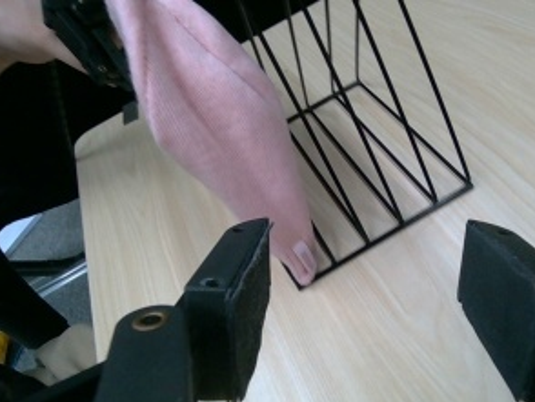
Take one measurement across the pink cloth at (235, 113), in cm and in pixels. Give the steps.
Real size ≈ 7.0 cm
Edges: (182, 166), (269, 80)
Apparent size = √((269 − 182)² + (166 − 80)²) = 122 px
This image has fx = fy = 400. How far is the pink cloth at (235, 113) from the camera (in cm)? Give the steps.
Depth = focal length × real size / apparent size = 400 × 7.0 / 122 = 23.0 cm
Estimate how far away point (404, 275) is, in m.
0.287
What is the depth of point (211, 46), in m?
0.214
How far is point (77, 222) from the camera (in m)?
1.480
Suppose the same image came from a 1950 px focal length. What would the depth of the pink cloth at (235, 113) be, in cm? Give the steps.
Depth = focal length × real size / apparent size = 1950 × 7.0 / 122 = 111.9 cm
